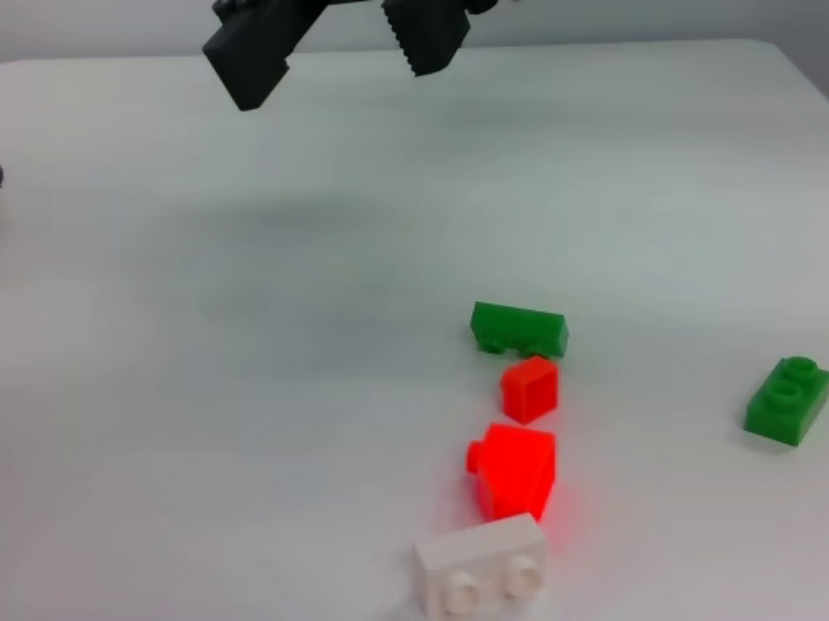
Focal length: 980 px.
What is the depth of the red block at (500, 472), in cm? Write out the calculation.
Actual size ≈ 2.3 cm
Edges: (471, 472), (554, 472)
Size in pixels = 554 - 471 = 83 px
Distance from the camera = focal length · actual size / size in pixels = 980 · 2.3 / 83 = 27.2 cm
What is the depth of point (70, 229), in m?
0.47
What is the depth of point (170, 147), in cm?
57.4
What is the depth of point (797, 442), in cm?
29.1
